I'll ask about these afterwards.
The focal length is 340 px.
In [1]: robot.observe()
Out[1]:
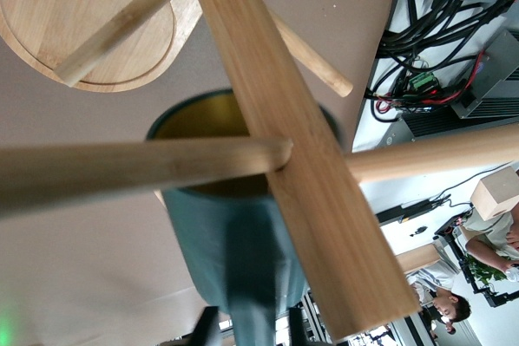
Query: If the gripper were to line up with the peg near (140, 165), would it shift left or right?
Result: Left.
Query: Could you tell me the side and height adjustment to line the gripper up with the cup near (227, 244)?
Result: 0.5 centimetres to the left, then 5.6 centimetres up.
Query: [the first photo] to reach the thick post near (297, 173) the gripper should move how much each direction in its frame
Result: 1.7 centimetres to the right, then 7.9 centimetres up, then 6.1 centimetres back.
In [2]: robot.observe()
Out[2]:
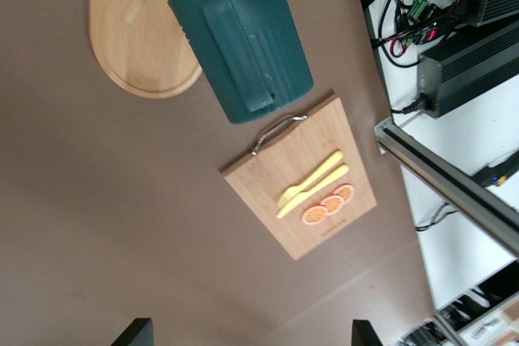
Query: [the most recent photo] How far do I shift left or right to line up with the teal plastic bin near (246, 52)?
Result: 0.7 centimetres to the left.
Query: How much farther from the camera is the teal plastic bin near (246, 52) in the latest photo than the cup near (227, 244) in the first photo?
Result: 10.2 centimetres.
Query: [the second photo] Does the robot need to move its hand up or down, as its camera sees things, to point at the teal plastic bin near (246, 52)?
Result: Up.
